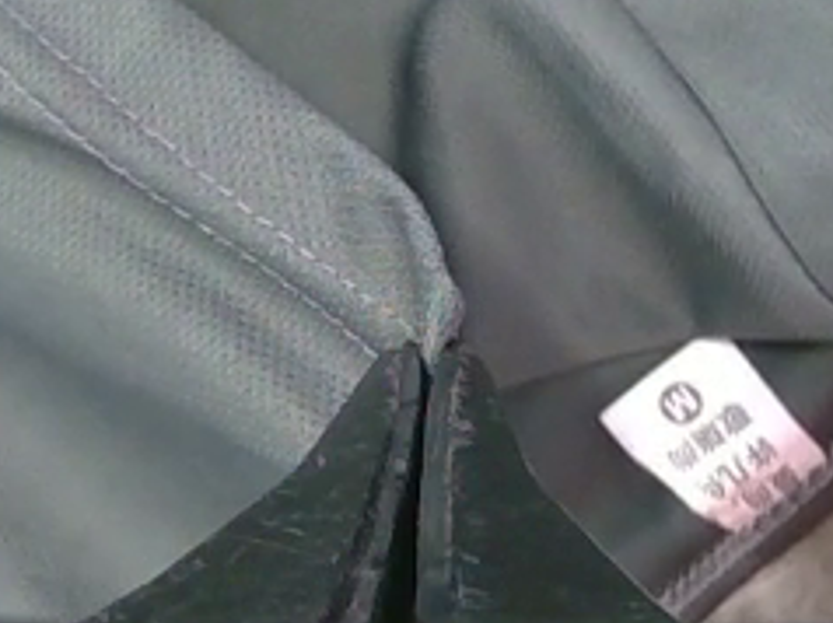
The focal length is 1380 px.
If the small white neck tag @ (698, 421) were knocked straight sideways toward the closer of the photo's left and right edges, which edge would it head for, left or right? Right.
If this photo were printed on thin paper and viewed from the front, which side would the small white neck tag @ (698, 421) be on, left or right? Right.
